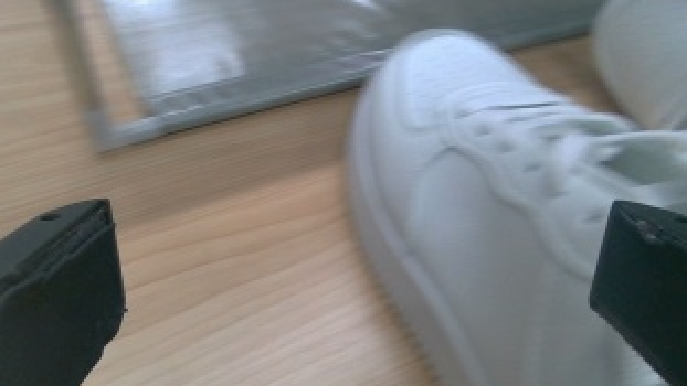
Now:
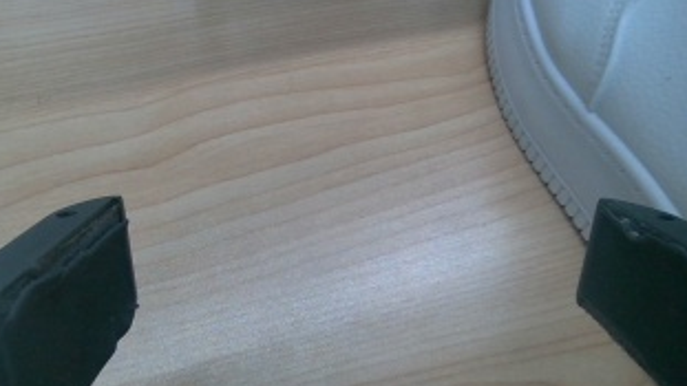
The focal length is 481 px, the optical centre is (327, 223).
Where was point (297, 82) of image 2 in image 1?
[182, 236]
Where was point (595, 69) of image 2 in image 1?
[404, 223]
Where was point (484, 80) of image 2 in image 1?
[343, 215]
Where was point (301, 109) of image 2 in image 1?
[185, 261]
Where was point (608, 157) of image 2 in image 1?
[420, 294]
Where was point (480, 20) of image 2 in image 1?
[338, 160]
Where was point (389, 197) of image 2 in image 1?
[259, 335]
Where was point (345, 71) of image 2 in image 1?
[224, 221]
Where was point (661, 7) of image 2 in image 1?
[440, 180]
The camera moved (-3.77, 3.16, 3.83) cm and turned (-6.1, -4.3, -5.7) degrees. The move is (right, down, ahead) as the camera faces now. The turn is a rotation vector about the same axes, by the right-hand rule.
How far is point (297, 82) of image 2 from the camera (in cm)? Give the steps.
In image 1: (182, 236)
Lens distortion: small
Without the rotation = (182, 236) rotated by (6.1, 4.3, 5.7) degrees = (222, 173)
Disparity in y = 173 - 82 = 91 px
Pixels from centre = 173 - 223 = -50 px
Depth = (focal length × move down - pixels from centre × move ahead) / disparity = (481 × 3.16 - (-50) × 3.83) / 91 = (1519.96 - (-191.5)) / 91 = 1711.46 / 91 = 18.8 cm
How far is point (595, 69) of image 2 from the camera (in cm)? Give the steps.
In image 1: (404, 223)
Lens distortion: small
Without the rotation = (404, 223) rotated by (6.1, 4.3, 5.7) degrees = (444, 181)
Disparity in x = 444 - 595 = -151 px
Pixels from centre = 444 - 327 = 117 px
Depth = (focal length × move right - pixels from centre × move ahead) / disparity = (481 × (-3.77) - 117 × 3.83) / (-151) = (-1813.37 - 448.11) / (-151) = -2261.48 / (-151) = 15.0 cm
